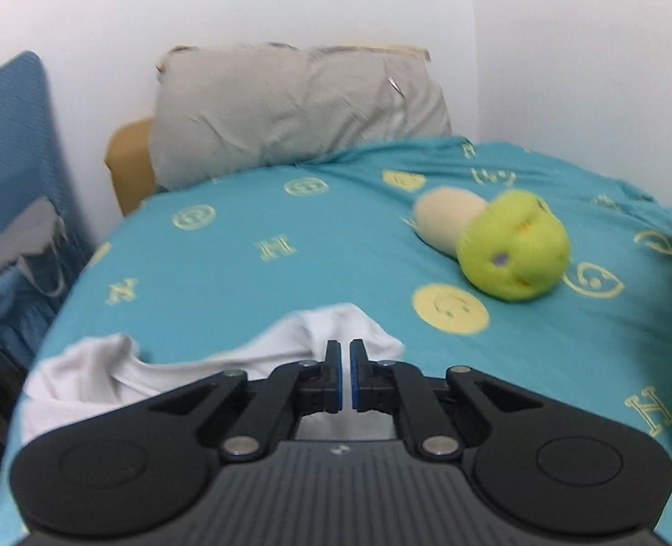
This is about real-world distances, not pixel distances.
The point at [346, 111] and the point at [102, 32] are 71.9 centimetres apart.
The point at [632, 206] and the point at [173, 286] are 72.7 centimetres apart.
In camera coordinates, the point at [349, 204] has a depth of 51.3 centimetres.
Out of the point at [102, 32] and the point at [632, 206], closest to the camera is the point at [632, 206].
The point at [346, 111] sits 65.1 centimetres from the camera.
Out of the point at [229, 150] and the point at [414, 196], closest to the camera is the point at [414, 196].
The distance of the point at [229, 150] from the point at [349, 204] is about 31.2 centimetres.
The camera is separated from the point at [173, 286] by 37.3 centimetres.
